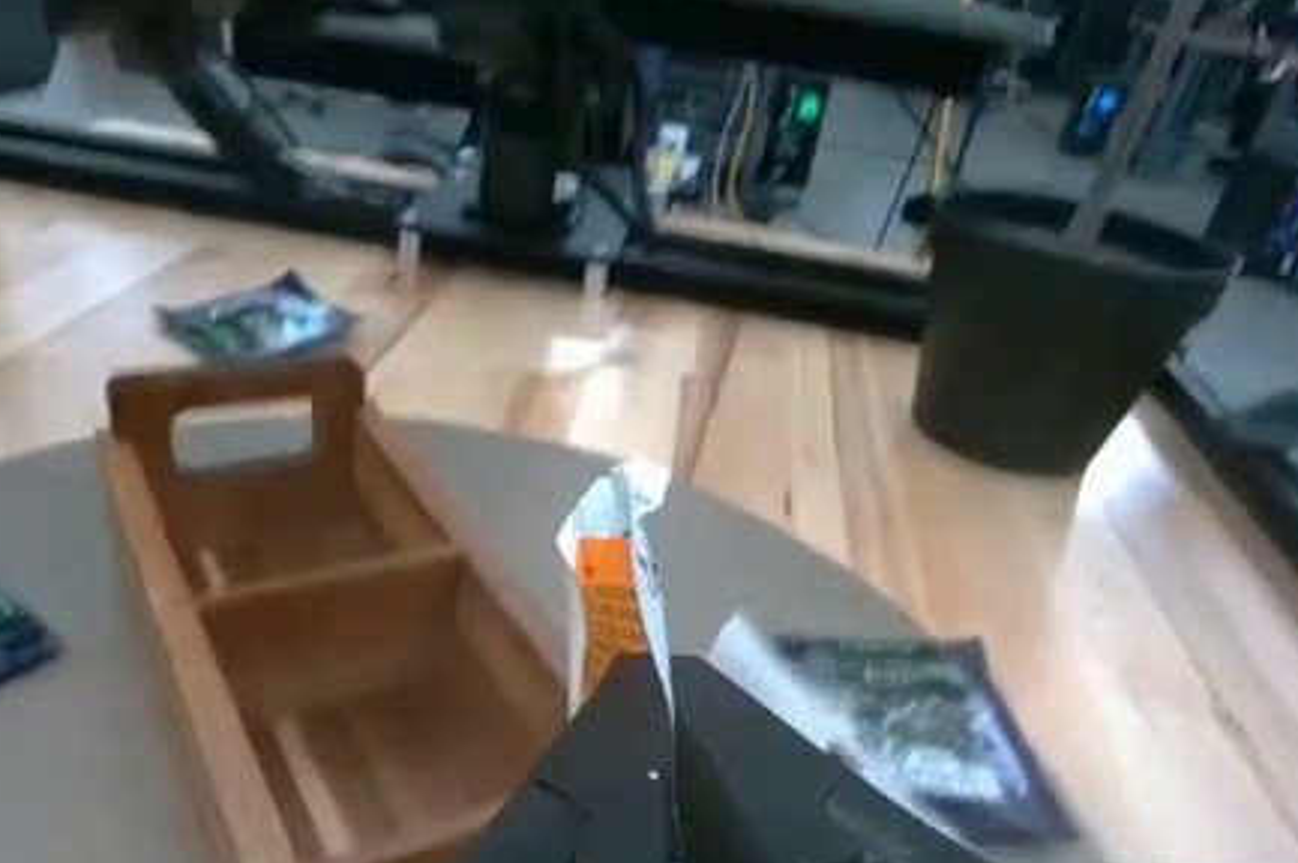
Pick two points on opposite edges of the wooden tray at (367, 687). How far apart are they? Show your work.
Real span ≈ 7.5 cm
Edge pixels: (169, 667), (487, 561)
Span in pixels = √((487 − 169)² + (667 − 561)²) = 335 px
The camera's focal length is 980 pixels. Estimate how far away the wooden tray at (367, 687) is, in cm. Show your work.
Distance = focal length × real span ÷ span in pixels = 980 × 7.5 ÷ 335 = 21.9 cm
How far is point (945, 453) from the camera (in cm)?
43.1
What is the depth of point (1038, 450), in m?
0.411
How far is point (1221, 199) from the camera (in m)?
4.135
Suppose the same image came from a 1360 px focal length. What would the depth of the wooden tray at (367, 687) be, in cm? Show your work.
Distance = focal length × real span ÷ span in pixels = 1360 × 7.5 ÷ 335 = 30.4 cm
